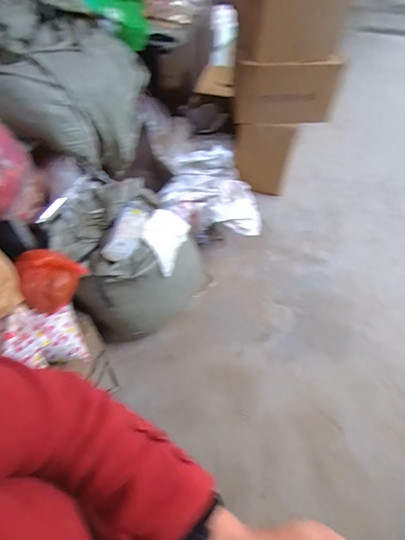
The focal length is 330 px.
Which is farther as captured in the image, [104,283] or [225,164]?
[225,164]

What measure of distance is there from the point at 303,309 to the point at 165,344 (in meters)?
0.68

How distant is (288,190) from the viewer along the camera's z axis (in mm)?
1863

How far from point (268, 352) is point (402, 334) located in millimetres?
664

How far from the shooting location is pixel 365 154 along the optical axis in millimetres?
2089

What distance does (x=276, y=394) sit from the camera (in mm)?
1364

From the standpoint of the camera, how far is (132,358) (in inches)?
54.33

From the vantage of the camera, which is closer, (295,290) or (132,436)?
(132,436)

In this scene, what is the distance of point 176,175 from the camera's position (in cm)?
171.0

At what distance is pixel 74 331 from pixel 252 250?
96.0 centimetres

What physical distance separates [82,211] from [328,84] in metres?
1.20

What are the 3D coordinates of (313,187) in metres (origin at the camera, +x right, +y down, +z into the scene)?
(0.644, -0.478, 1.906)

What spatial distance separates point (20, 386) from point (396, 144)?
2.52 meters

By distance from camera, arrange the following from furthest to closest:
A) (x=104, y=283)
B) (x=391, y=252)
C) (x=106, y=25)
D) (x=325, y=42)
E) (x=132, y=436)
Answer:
1. (x=391, y=252)
2. (x=325, y=42)
3. (x=106, y=25)
4. (x=104, y=283)
5. (x=132, y=436)

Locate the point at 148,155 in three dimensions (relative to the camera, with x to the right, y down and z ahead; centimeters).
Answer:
(-25.2, -53.2, 153.1)

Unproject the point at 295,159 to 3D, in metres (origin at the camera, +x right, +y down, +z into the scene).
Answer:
(0.551, -0.653, 1.942)

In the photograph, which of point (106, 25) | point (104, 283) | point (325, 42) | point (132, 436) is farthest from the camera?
point (325, 42)

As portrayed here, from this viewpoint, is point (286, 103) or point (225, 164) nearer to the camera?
point (286, 103)

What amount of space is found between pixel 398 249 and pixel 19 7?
1886mm

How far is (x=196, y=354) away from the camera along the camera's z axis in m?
1.40

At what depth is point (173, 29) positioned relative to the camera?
1.32 metres

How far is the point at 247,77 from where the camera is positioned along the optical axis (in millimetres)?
1450

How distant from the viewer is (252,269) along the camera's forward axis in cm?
168.2
